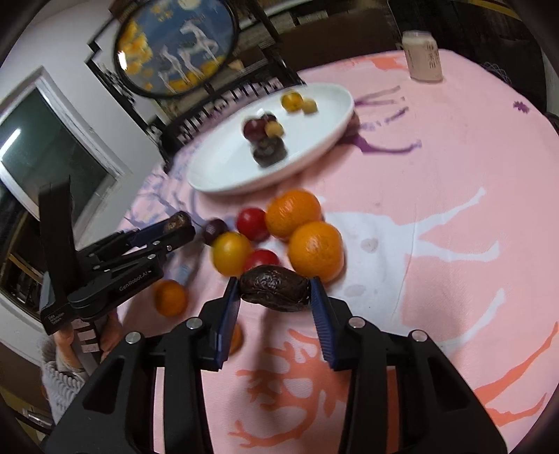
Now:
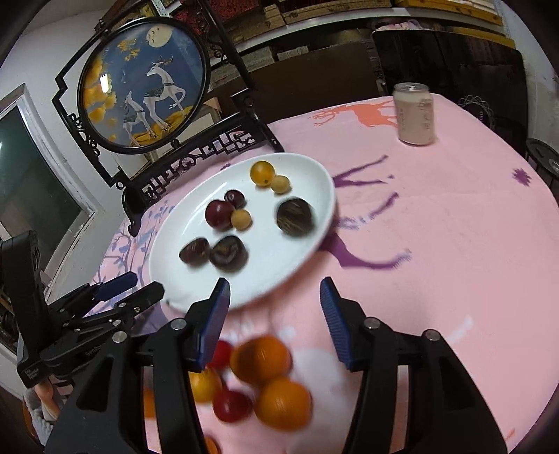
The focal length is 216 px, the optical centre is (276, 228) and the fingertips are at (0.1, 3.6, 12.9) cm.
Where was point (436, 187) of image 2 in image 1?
[442, 105]
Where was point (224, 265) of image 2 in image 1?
[266, 157]
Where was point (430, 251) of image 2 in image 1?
[438, 142]
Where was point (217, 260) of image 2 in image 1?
[259, 154]
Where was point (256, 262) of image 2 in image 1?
[290, 154]
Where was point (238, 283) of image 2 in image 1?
[276, 166]
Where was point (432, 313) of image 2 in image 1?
[445, 183]
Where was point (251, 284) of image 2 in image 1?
[285, 165]
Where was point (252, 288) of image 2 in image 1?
[286, 168]
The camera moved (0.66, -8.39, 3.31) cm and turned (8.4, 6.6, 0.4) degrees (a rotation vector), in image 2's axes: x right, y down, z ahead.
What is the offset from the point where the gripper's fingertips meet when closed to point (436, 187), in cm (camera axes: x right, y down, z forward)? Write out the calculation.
Match in image 1: (442, 105)
Lens distortion: too large to triangulate
Depth ≈ 19.7 cm
Right of the camera ≈ 18.6 cm
Down from the camera ≈ -4.8 cm
Offset = (right, down, depth) − fingertips = (18.6, -4.8, 19.7) − (0.1, 3.6, 12.9) = (18.5, -8.4, 6.8) cm
Between the fingers? no
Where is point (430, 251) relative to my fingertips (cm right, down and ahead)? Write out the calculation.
Match in image 1: (438, 142)
Lens distortion: too large to triangulate
Depth ≈ 15.7 cm
Right of the camera ≈ 13.9 cm
Down from the camera ≈ 2.1 cm
Offset = (right, down, depth) − fingertips = (13.9, 2.1, 15.7) − (0.1, 3.6, 12.9) = (13.8, -1.5, 2.8) cm
Between the fingers? no
